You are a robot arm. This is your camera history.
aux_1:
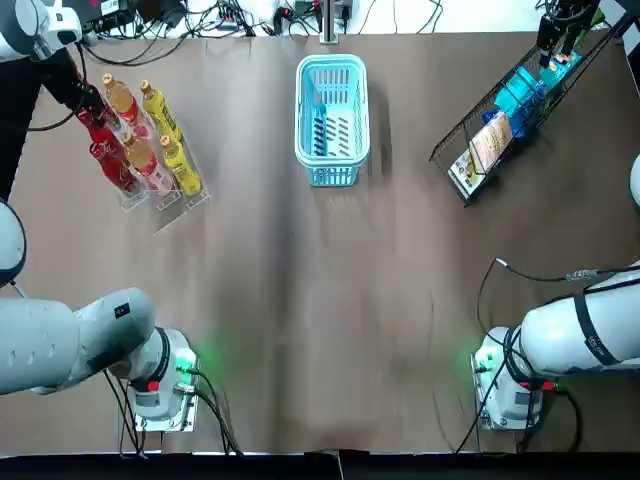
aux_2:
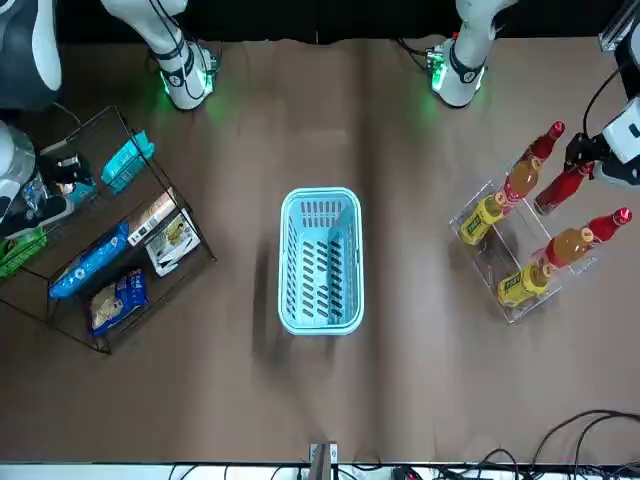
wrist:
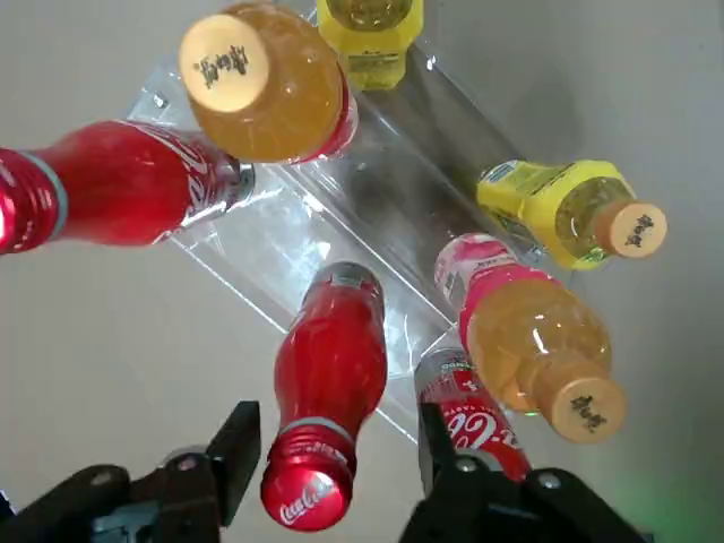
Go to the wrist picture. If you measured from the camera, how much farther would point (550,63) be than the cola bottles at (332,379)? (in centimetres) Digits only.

23.3

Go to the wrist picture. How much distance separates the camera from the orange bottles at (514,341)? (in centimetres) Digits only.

20.2

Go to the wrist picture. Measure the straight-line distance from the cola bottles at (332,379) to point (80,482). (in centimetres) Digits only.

8.8

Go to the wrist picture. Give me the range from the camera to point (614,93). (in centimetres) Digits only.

40.6

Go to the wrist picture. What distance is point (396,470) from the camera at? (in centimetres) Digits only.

51.9

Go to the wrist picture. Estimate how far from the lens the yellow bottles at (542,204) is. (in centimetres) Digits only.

27.1

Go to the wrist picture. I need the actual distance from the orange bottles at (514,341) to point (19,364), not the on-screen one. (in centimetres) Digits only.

55.0

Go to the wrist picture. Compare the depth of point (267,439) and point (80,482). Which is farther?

point (267,439)

